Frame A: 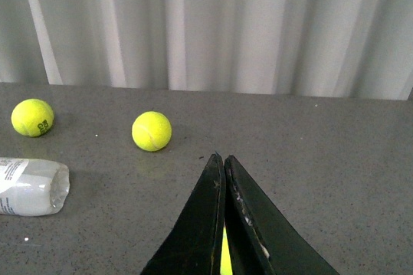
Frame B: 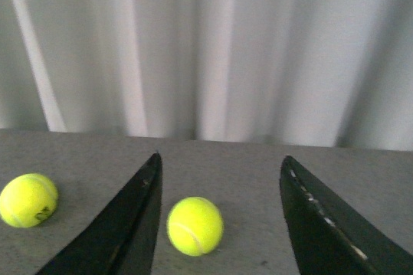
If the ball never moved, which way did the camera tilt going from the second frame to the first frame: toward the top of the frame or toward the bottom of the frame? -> toward the bottom of the frame
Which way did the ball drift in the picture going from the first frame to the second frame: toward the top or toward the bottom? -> toward the bottom
